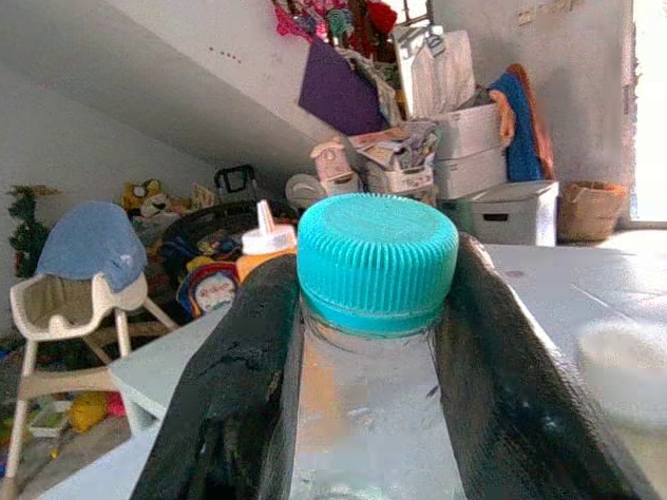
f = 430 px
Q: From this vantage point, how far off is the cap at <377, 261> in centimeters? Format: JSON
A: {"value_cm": 6.8}
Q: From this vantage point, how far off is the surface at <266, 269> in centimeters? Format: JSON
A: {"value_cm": 8.6}
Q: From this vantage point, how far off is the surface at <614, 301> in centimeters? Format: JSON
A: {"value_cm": 48.4}
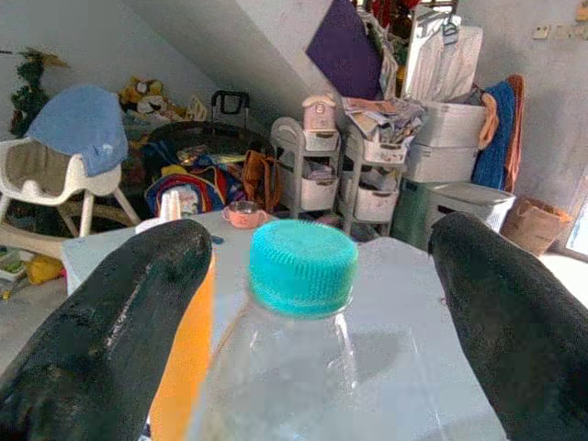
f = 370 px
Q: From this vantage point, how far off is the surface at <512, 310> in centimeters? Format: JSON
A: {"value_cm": 6.9}
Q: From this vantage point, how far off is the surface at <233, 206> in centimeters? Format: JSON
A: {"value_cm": 128.7}
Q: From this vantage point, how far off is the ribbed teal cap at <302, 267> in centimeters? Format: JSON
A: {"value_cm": 8.7}
